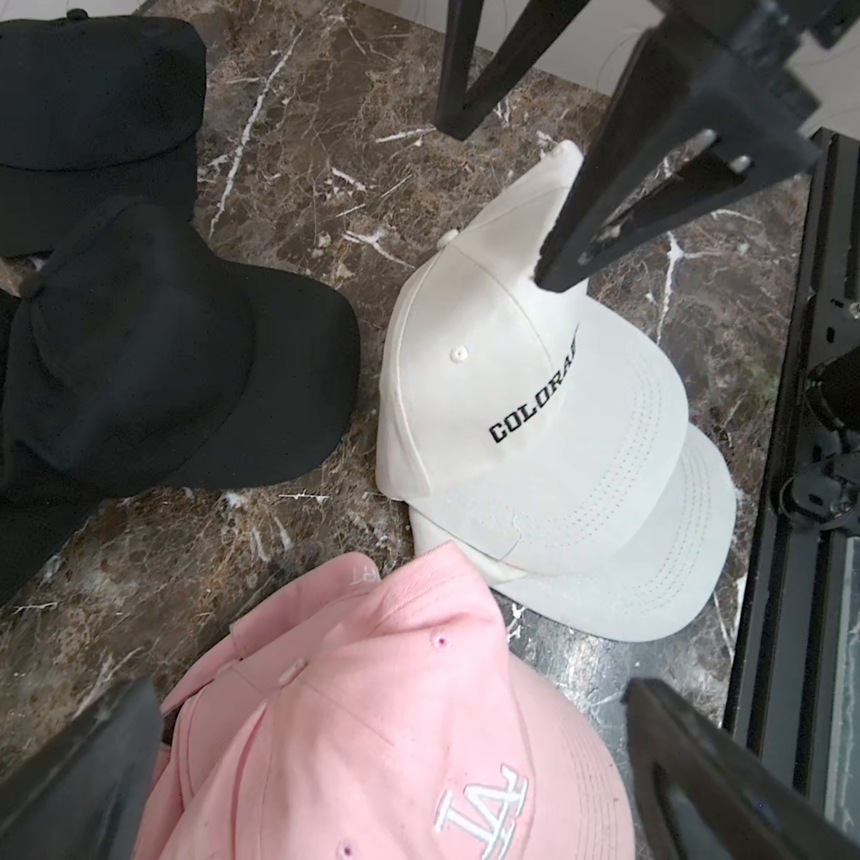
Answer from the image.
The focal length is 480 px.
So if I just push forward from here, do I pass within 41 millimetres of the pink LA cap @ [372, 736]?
No.

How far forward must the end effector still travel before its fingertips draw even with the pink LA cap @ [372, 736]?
4.5 centimetres forward.

